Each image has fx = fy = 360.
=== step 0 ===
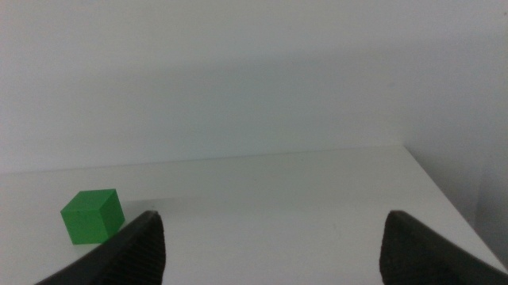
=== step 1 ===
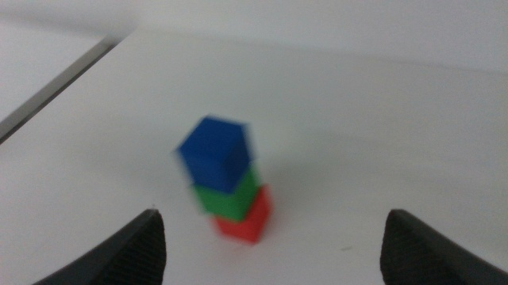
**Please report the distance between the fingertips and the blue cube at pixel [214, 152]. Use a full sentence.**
From the fingertips, the distance to the blue cube at pixel [214, 152] comes to 21.3 centimetres.

